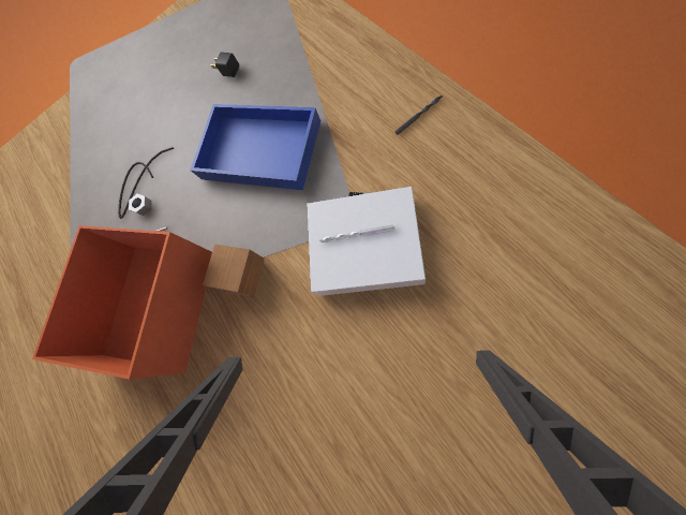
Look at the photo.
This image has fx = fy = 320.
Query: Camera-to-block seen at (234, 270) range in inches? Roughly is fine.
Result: around 15 in
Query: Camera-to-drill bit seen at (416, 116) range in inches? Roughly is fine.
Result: around 16 in
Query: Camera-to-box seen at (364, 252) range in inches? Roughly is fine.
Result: around 14 in
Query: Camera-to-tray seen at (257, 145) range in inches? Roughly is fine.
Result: around 18 in
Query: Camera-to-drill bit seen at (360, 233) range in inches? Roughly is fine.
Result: around 14 in
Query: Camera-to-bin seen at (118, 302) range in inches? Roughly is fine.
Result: around 17 in
